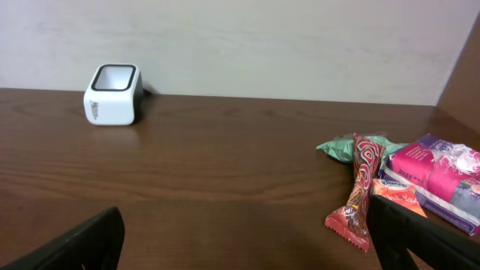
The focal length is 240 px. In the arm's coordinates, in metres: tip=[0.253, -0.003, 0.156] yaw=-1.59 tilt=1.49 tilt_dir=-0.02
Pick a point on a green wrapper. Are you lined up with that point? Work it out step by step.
Green wrapper: at (341, 146)
Going straight down, the gripper lands: below the picture
Error right in the picture: about 0.171 m
Error up in the picture: about 0.266 m
Picture right, in the arm's axes = (cos(yaw), sin(yaw)) = (cos(-1.59), sin(-1.59)) = (-0.019, -1.000)
Picture up, in the arm's axes = (-sin(yaw), cos(yaw)) = (1.000, -0.019)
Move = error right * picture right + error up * picture up = 0.171 * (-0.019, -1.000) + 0.266 * (1.000, -0.019) = (0.263, -0.176) m
New position = tip + move = (0.253, -0.003) + (0.263, -0.176) = (0.516, -0.179) m
Distance to move = sqrt(0.263^2 + (-0.176)^2) = 0.316 m
Lined up (within 0.02 m)? 0.316 >= 0.02, so no
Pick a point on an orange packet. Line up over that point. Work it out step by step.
Orange packet: at (401, 196)
Going straight down, the gripper lands: below the picture
Error right in the picture: about 0.212 m
Error up in the picture: about 0.163 m
Picture right, in the arm's axes = (cos(yaw), sin(yaw)) = (cos(-1.59), sin(-1.59)) = (-0.019, -1.000)
Picture up, in the arm's axes = (-sin(yaw), cos(yaw)) = (1.000, -0.019)
Move = error right * picture right + error up * picture up = 0.212 * (-0.019, -1.000) + 0.163 * (1.000, -0.019) = (0.159, -0.215) m
New position = tip + move = (0.253, -0.003) + (0.159, -0.215) = (0.412, -0.218) m
Distance to move = sqrt(0.159^2 + (-0.215)^2) = 0.267 m
Already lined up (within 0.02 m)? 0.267 >= 0.02, so no
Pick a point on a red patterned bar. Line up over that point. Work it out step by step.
Red patterned bar: at (359, 190)
Going straight down, the gripper lands: below the picture
Error right in the picture: about 0.161 m
Error up in the picture: about 0.169 m
Picture right, in the arm's axes = (cos(yaw), sin(yaw)) = (cos(-1.59), sin(-1.59)) = (-0.019, -1.000)
Picture up, in the arm's axes = (-sin(yaw), cos(yaw)) = (1.000, -0.019)
Move = error right * picture right + error up * picture up = 0.161 * (-0.019, -1.000) + 0.169 * (1.000, -0.019) = (0.166, -0.164) m
New position = tip + move = (0.253, -0.003) + (0.166, -0.164) = (0.419, -0.167) m
Distance to move = sqrt(0.166^2 + (-0.164)^2) = 0.233 m
Already lined up (within 0.02 m)? 0.233 >= 0.02, so no
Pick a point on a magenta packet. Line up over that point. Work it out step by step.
Magenta packet: at (435, 176)
Going straight down, the gripper lands: below the picture
Error right in the picture: about 0.263 m
Error up in the picture: about 0.184 m
Picture right, in the arm's axes = (cos(yaw), sin(yaw)) = (cos(-1.59), sin(-1.59)) = (-0.019, -1.000)
Picture up, in the arm's axes = (-sin(yaw), cos(yaw)) = (1.000, -0.019)
Move = error right * picture right + error up * picture up = 0.263 * (-0.019, -1.000) + 0.184 * (1.000, -0.019) = (0.179, -0.266) m
New position = tip + move = (0.253, -0.003) + (0.179, -0.266) = (0.432, -0.269) m
Distance to move = sqrt(0.179^2 + (-0.266)^2) = 0.321 m
Already lined up (within 0.02 m)? 0.321 >= 0.02, so no
